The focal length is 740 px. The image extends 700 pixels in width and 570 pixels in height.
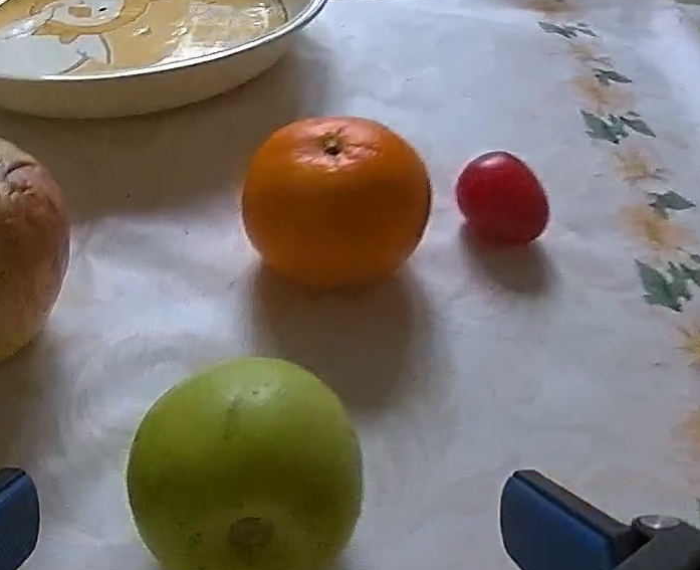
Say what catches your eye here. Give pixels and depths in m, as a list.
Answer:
- cream bowl (305, 18): 0.290 m
- red tomato (501, 197): 0.248 m

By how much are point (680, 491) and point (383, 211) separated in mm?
119

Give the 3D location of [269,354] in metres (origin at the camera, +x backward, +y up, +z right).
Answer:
(-0.215, -0.020, -0.023)

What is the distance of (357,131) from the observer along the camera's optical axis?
0.222 meters

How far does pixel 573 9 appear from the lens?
41.1 centimetres

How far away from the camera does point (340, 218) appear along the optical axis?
8.28 inches

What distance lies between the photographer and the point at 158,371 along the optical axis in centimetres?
20.6

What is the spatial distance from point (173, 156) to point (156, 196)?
0.024 m

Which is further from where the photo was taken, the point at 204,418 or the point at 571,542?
the point at 204,418

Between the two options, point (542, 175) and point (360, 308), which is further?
point (542, 175)

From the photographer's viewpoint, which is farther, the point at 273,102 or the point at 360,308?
the point at 273,102

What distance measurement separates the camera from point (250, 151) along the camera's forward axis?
0.917 feet

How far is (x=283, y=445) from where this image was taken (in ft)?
0.478

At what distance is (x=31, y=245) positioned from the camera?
176mm

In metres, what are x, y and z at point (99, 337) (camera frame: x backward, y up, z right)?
(-0.212, -0.015, -0.073)

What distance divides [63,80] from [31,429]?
0.127 metres

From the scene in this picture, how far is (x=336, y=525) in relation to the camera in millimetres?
149

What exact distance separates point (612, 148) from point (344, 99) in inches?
4.67
